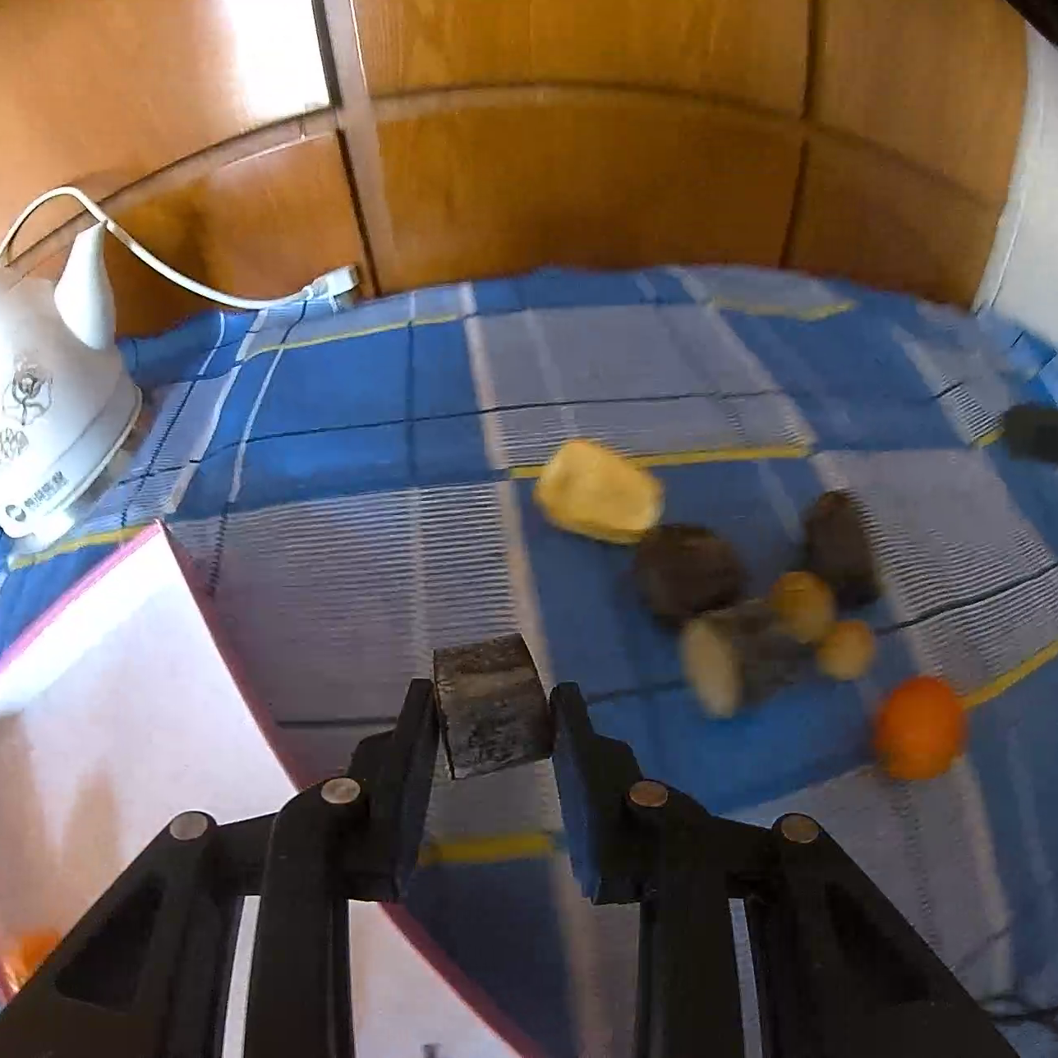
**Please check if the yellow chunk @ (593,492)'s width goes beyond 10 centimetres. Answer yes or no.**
no

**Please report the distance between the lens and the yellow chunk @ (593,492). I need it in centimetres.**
19 centimetres

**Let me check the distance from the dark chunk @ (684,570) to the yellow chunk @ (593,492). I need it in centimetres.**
5 centimetres

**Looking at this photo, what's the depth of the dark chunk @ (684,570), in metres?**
0.17 metres

